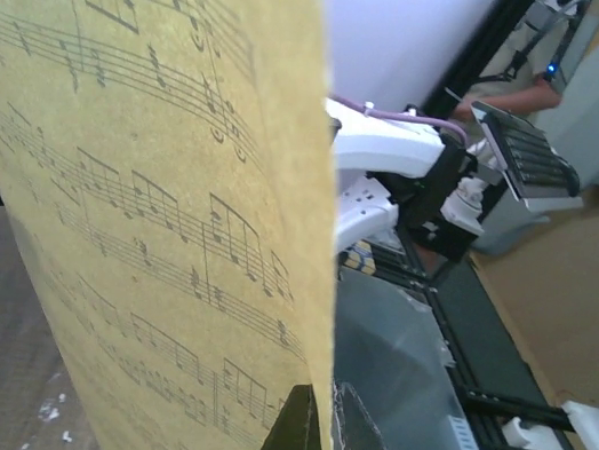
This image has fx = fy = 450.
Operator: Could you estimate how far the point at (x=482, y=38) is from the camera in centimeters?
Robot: The point at (x=482, y=38) lies at roughly 76.3 centimetres from the camera.
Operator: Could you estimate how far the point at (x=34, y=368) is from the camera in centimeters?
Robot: The point at (x=34, y=368) lies at roughly 47.3 centimetres from the camera.
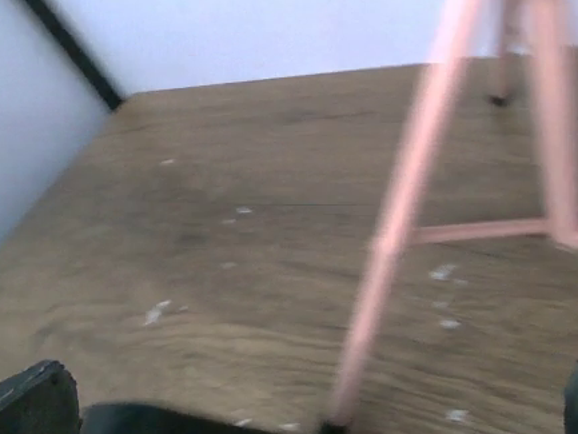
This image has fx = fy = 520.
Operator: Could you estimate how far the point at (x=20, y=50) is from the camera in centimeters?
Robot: The point at (x=20, y=50) lies at roughly 80.1 centimetres from the camera.
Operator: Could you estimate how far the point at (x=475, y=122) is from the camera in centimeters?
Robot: The point at (x=475, y=122) lies at roughly 49.4 centimetres from the camera.
